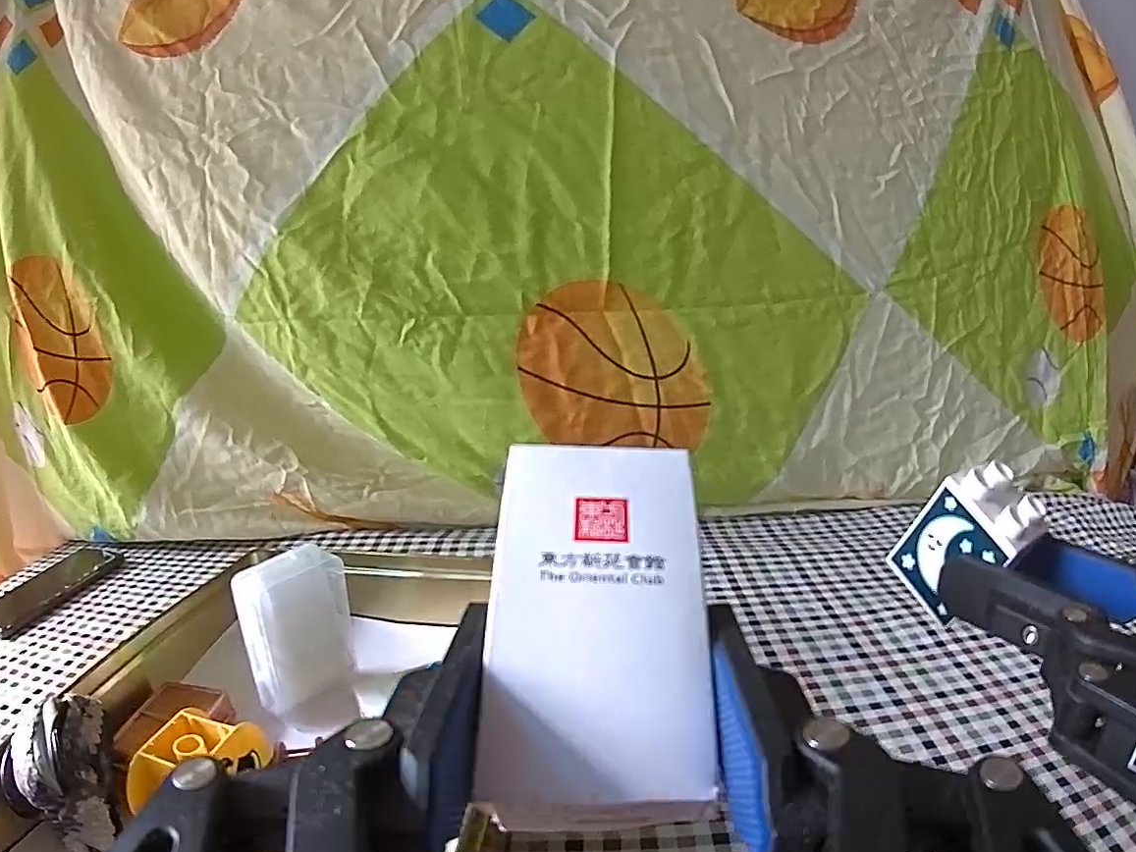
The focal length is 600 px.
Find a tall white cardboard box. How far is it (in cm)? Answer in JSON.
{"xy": [595, 708], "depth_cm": 9.6}
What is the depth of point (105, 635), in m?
0.297
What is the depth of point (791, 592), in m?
0.395
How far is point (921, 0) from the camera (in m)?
0.412
